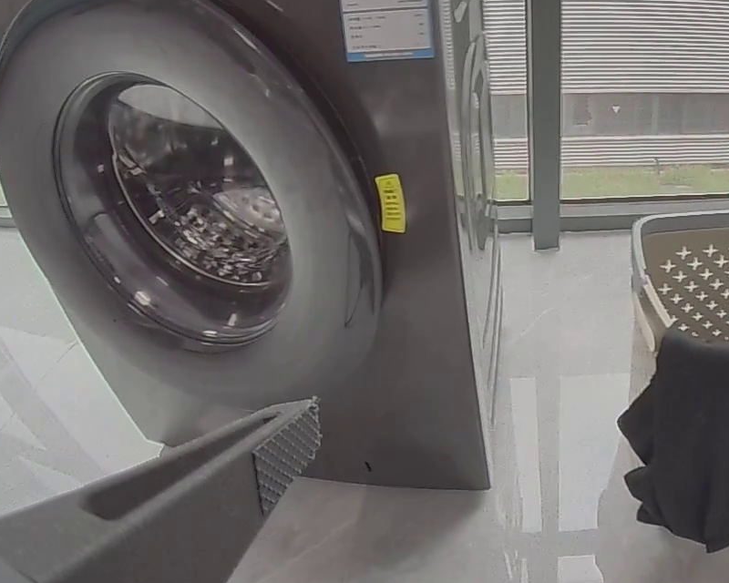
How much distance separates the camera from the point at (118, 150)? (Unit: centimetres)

54.7 cm

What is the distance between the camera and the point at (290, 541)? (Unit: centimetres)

69.3 cm

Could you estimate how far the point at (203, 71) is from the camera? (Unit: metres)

0.343 m

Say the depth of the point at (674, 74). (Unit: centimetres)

88.1 cm

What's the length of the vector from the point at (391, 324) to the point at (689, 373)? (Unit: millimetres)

286 mm

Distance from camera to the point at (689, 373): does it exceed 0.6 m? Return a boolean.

False

